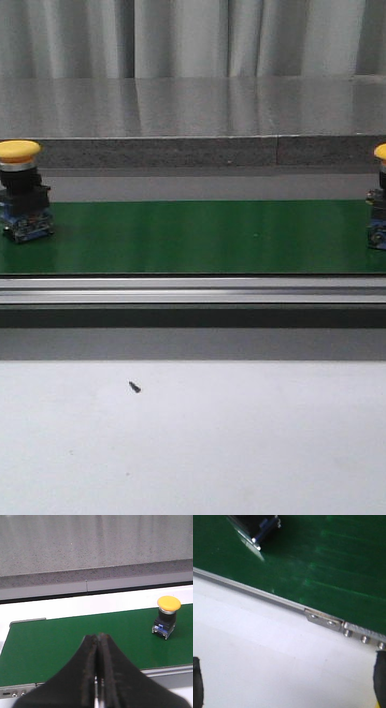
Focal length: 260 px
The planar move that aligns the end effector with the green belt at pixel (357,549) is 56 mm to the right and 35 mm up.
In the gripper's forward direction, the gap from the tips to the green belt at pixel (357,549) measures 125 mm.
